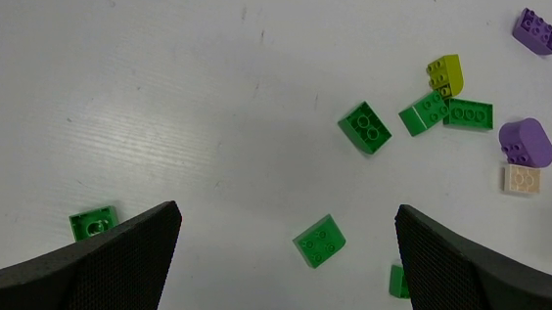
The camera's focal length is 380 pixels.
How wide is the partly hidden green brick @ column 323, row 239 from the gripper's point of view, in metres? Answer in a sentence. The true width of the partly hidden green brick @ column 323, row 239 is 0.044 metres.
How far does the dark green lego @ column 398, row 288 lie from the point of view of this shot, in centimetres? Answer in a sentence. From where the picture was taken, the dark green lego @ column 398, row 288 is about 39.8 centimetres away.
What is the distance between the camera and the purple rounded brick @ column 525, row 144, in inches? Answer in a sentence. From the viewpoint of this photo, the purple rounded brick @ column 525, row 144 is 17.5 inches away.
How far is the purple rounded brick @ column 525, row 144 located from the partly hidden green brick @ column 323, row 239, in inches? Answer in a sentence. The purple rounded brick @ column 525, row 144 and the partly hidden green brick @ column 323, row 239 sit about 10.6 inches from each other.
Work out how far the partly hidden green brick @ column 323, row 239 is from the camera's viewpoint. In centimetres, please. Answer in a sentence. The distance from the camera to the partly hidden green brick @ column 323, row 239 is 37.1 centimetres.
